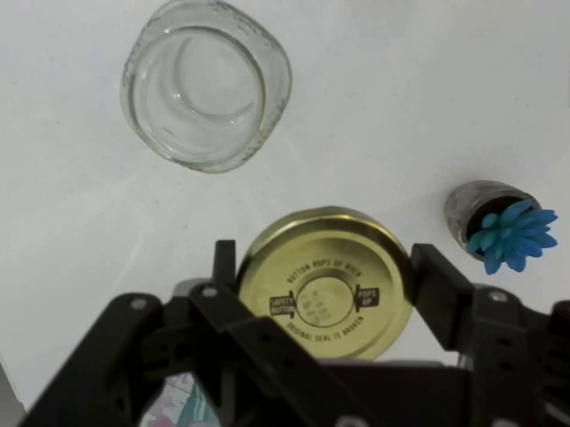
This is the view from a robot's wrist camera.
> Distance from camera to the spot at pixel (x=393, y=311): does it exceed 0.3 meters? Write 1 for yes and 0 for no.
0
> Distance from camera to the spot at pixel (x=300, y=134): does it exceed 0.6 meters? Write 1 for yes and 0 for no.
0
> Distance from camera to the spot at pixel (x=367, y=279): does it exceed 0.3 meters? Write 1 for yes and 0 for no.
0
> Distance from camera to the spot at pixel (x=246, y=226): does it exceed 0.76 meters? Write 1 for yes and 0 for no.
0
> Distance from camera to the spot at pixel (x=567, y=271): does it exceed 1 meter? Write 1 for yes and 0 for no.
0
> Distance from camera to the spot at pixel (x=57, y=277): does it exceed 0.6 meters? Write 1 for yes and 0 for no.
0
